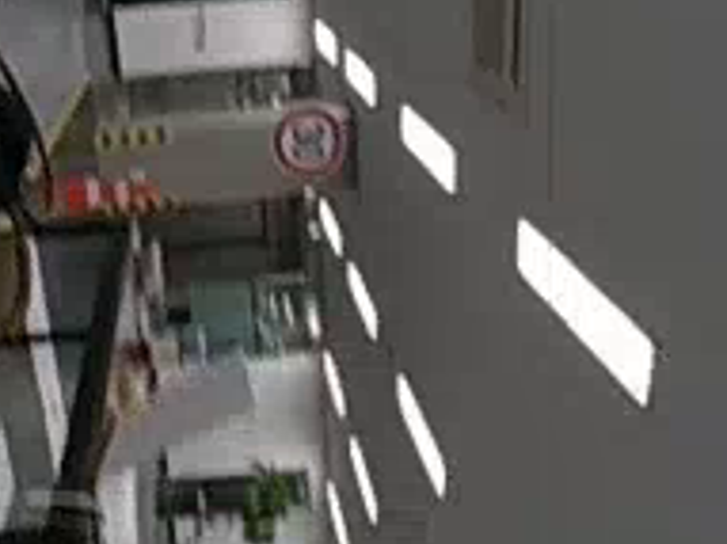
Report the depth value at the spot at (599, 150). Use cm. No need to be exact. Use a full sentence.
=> The spot at (599, 150) has a depth from the camera of 355 cm.
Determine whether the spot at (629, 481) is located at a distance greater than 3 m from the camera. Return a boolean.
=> true
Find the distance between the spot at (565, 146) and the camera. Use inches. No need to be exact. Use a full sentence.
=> The spot at (565, 146) is at a depth of 151 in.
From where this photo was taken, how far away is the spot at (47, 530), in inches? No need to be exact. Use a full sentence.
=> The spot at (47, 530) lies at roughly 41 in from the camera.
